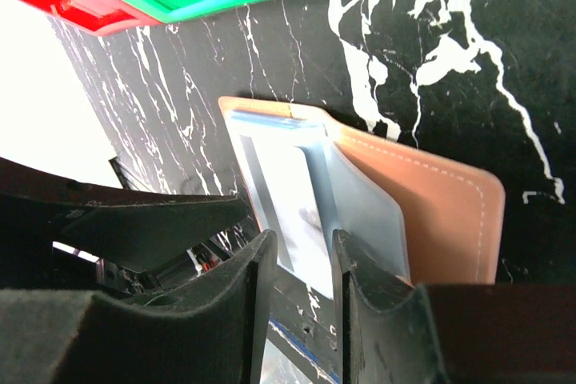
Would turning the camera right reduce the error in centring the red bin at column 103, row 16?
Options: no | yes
no
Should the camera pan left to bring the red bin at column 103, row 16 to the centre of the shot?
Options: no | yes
yes
